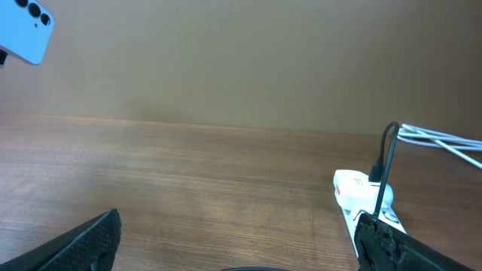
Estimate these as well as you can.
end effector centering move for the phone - 23.7 centimeters to the left, then 7.3 centimeters up
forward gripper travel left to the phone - 22.4 centimeters
